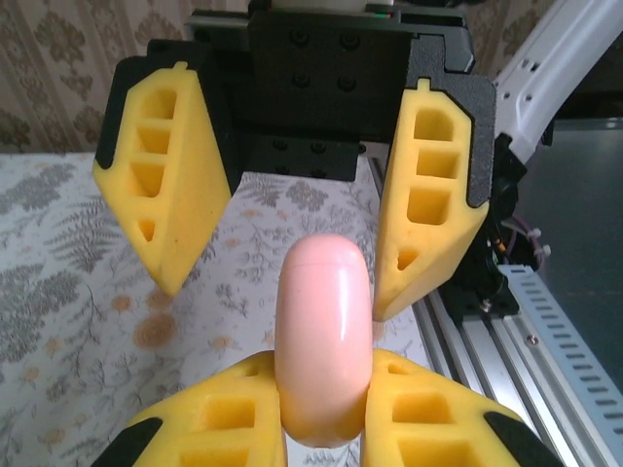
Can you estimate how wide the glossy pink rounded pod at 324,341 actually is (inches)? About 0.8 inches
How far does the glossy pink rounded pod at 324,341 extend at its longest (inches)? About 1.7 inches
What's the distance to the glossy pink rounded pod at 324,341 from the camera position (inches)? About 2.7 inches
